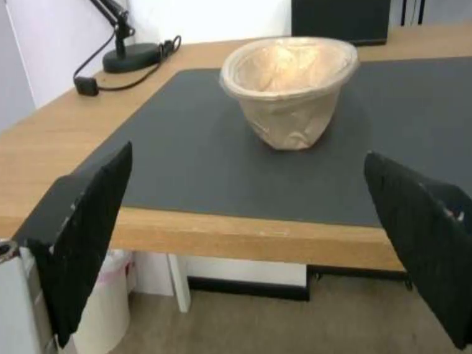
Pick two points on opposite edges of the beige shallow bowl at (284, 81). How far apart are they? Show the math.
True size ≈ 13.5 cm
Opposite edges: (230, 54), (335, 107)
Apparent size = sqrt((335 - 230)^2 + (107 - 54)^2) = 118 px
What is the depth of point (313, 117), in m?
0.300
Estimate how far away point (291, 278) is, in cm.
117.3
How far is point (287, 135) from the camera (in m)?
0.313
